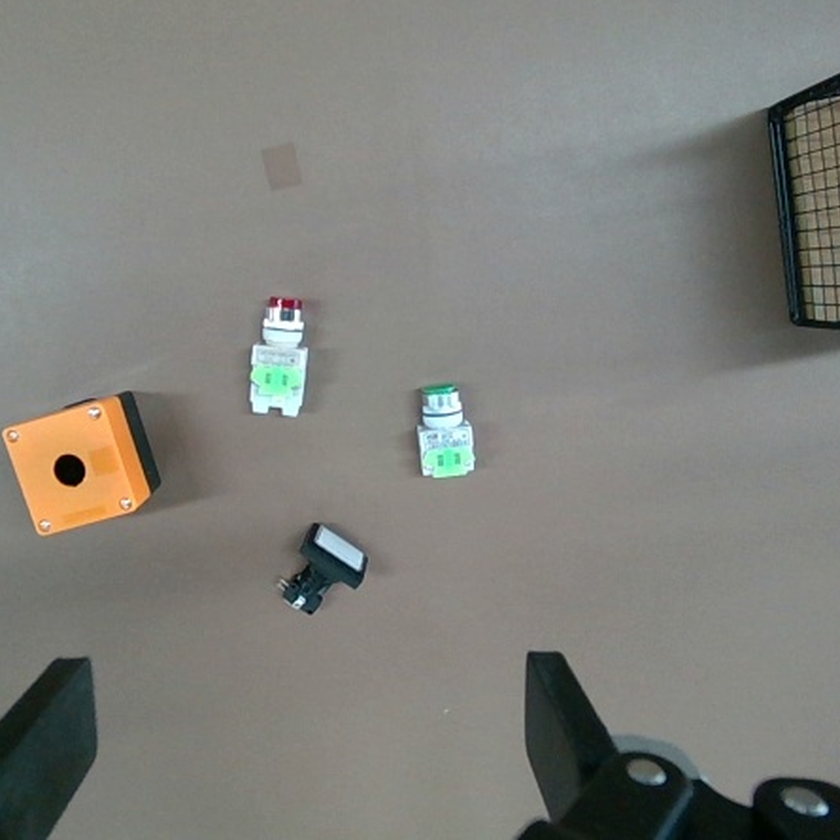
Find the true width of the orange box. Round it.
9 centimeters
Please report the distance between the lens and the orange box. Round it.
49 centimeters
